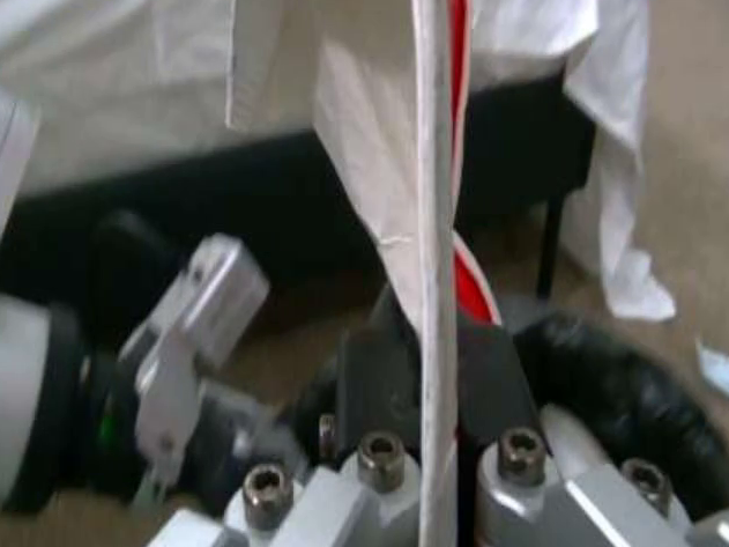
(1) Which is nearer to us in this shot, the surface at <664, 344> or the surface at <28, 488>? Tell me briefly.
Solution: Closer: the surface at <28, 488>
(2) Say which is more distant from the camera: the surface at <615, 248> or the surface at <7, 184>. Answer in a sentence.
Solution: The surface at <615, 248> is further away.
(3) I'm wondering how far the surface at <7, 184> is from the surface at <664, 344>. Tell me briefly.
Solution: approx 92.0 centimetres
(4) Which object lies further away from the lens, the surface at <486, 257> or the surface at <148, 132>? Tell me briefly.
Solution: the surface at <486, 257>
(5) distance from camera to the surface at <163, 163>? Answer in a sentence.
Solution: Its depth is about 65.4 centimetres.
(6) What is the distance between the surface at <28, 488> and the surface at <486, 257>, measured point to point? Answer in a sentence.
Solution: It comes to 88.0 centimetres.
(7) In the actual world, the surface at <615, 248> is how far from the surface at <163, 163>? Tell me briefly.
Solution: About 68.7 centimetres apart.
